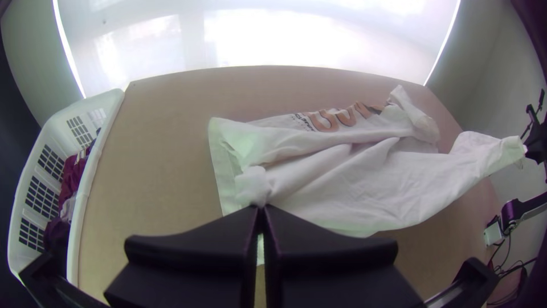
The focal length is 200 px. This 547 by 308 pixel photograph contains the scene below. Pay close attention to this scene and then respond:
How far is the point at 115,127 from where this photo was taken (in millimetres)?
353

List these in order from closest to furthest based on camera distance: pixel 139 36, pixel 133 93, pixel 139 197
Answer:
pixel 139 197
pixel 133 93
pixel 139 36

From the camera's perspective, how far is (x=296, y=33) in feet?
2.10

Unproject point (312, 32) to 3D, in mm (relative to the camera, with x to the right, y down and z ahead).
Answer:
(207, -491, 637)

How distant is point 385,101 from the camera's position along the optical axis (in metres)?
0.48

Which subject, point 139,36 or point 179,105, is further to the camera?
point 139,36

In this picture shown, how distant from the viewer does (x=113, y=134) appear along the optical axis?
0.34 m

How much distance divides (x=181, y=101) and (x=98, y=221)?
306 mm

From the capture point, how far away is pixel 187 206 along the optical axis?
0.875 ft

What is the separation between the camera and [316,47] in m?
0.69

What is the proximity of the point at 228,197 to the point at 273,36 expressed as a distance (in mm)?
636

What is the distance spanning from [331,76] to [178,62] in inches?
22.07

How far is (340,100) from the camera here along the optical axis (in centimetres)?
44.8

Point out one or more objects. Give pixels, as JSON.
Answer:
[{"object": "t-shirt", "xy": [354, 183]}]

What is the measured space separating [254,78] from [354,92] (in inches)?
10.87

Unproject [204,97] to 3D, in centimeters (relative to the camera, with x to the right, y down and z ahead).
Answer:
(-12.5, -13.5, 41.6)

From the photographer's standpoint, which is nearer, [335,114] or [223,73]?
[335,114]

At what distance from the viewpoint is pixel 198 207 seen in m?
0.27
